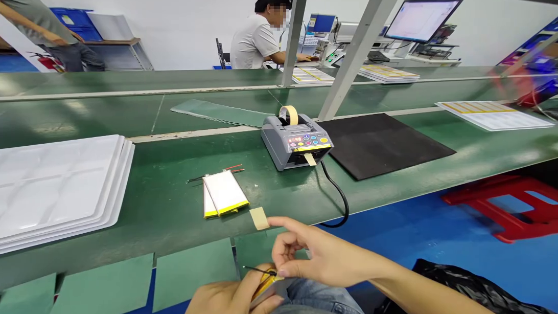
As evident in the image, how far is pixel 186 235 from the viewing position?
298 millimetres

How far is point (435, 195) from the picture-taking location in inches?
61.45

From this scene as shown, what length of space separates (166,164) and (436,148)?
0.876 meters

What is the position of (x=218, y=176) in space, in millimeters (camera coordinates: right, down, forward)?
(-141, 60, 363)

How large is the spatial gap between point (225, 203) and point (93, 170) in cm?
29.9

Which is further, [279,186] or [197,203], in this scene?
[279,186]

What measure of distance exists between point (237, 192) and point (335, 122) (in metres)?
0.511

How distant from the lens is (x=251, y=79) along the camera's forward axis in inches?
51.60

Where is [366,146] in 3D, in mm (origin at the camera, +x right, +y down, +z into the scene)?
(286, -49, 552)

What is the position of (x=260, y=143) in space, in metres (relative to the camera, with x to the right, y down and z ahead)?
(-0.061, -0.058, 0.509)

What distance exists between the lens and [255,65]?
3.958 feet

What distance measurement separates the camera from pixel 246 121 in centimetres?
61.1

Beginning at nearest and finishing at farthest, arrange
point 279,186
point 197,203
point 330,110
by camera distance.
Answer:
1. point 197,203
2. point 279,186
3. point 330,110

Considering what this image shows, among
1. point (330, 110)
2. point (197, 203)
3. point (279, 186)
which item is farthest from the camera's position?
point (330, 110)

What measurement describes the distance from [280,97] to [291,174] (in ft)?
2.430

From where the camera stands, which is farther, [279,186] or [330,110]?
[330,110]

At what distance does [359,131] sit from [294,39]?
0.604 meters

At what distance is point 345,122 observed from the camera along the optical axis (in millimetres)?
645

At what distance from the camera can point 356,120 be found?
65.8 centimetres

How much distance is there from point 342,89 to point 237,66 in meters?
1.126

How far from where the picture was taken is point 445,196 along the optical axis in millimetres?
1572

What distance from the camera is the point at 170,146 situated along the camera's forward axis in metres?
0.457
